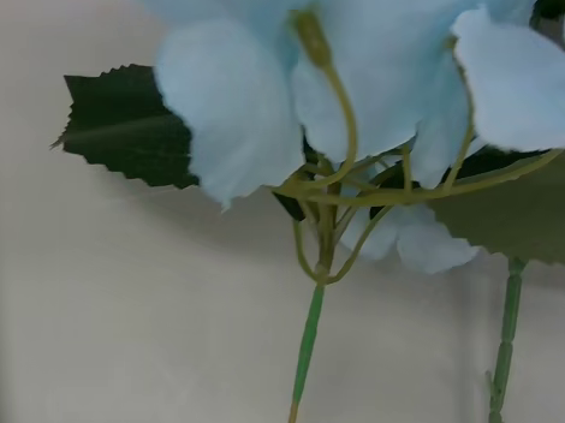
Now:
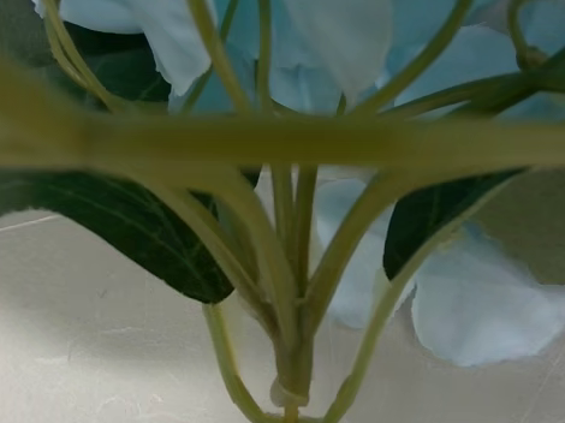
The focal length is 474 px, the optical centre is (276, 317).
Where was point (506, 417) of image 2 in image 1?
[414, 308]
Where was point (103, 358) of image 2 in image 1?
[194, 268]
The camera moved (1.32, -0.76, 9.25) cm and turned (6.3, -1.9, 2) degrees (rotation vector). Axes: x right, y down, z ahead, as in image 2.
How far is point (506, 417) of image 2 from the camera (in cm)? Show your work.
Match in image 1: (414, 308)
Lens distortion: small
Without the rotation = (414, 308) rotated by (-6.3, 1.9, -2) degrees = (432, 355)
Parallax in x = 432 - 506 = -74 px
Pixels from centre = 432 - 276 = 156 px
Depth = (focal length · move right - pixels from centre · move ahead) / parallax = (474 · 1.32 - 156 · 9.25) / (-74) = (625.68 - 1443) / (-74) = -817.32 / (-74) = 11.0 cm
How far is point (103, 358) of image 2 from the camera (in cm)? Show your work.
Match in image 1: (194, 268)
Lens distortion: small
Without the rotation = (194, 268) rotated by (-6.3, 1.9, -2) degrees = (210, 323)
Parallax in x = 210 - 103 = 107 px
Pixels from centre = 210 - 276 = -66 px
Depth = (focal length · move right - pixels from centre · move ahead) / parallax = (474 · 1.32 - (-66) · 9.25) / 107 = (625.68 - (-610.5)) / 107 = 1236.18 / 107 = 11.6 cm
